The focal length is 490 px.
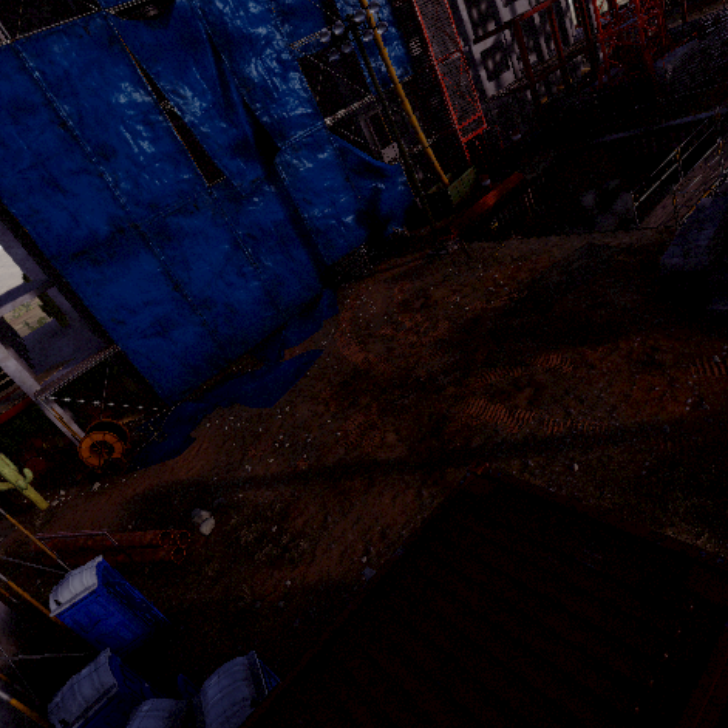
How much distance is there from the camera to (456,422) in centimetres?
1423

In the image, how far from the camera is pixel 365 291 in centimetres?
2666

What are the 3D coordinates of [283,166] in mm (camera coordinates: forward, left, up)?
(26976, 4345, 10731)

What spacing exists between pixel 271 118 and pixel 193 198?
619 centimetres

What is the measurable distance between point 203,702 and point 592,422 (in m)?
9.85

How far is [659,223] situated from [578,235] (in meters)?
3.05

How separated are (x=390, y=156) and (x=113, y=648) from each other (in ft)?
93.5

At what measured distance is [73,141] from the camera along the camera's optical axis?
69.9 ft

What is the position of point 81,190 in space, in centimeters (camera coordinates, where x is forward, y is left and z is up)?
(2172, 1234, 754)

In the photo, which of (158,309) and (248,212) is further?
(248,212)

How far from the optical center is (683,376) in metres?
11.9

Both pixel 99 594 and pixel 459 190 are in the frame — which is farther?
pixel 459 190

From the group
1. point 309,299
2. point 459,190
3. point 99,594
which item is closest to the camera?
point 99,594

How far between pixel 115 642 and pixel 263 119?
945 inches

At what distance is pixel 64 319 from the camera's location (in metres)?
38.3

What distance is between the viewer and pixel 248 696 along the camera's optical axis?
7.37m

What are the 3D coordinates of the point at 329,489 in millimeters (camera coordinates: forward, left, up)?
(14306, 971, -3638)

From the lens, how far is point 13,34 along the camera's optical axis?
2425cm

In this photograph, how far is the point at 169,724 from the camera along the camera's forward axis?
768 cm

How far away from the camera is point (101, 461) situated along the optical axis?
21.5 m

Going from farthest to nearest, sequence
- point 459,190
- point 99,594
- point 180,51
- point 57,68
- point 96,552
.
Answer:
point 459,190, point 180,51, point 57,68, point 96,552, point 99,594

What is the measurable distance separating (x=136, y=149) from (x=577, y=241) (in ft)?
65.3

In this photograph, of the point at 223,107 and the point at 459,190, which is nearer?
the point at 223,107
